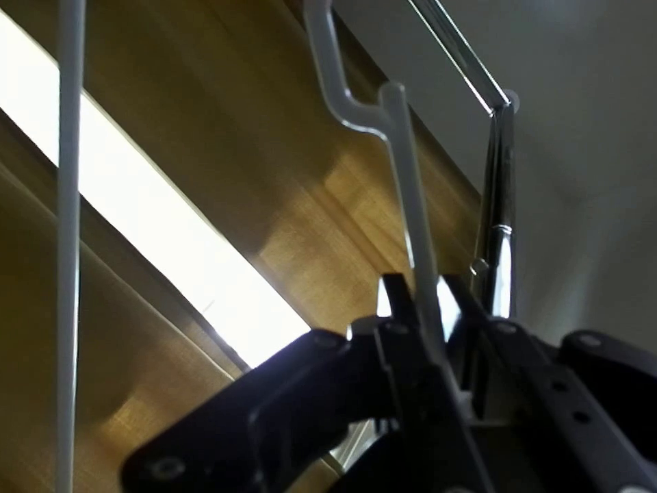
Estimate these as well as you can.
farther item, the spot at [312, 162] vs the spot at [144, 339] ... the spot at [312, 162]
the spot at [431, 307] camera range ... 15.0 centimeters
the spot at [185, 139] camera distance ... 126.8 centimeters
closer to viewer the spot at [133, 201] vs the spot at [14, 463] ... the spot at [14, 463]
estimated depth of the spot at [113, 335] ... 100.7 centimeters
